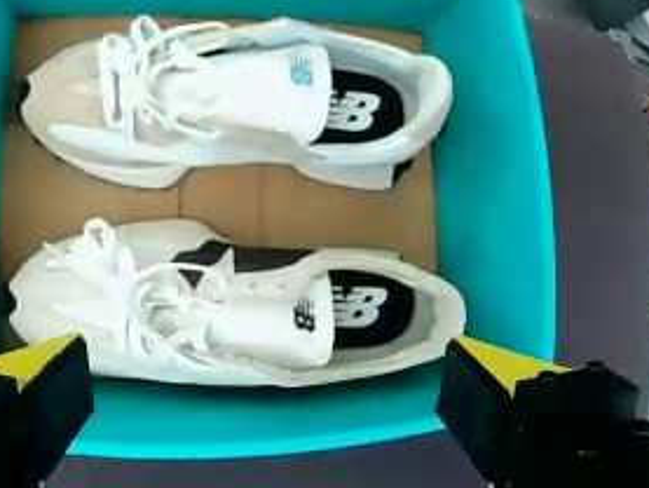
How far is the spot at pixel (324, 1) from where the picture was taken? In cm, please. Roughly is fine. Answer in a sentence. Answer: Seen from the camera, the spot at pixel (324, 1) lies at a depth of 35 centimetres.
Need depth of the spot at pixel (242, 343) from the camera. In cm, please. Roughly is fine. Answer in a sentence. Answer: The distance from the camera to the spot at pixel (242, 343) is 27 centimetres.
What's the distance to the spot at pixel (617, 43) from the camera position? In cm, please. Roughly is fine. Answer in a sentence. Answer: From where the picture was taken, the spot at pixel (617, 43) is about 50 centimetres away.
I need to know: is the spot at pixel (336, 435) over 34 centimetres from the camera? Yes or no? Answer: no
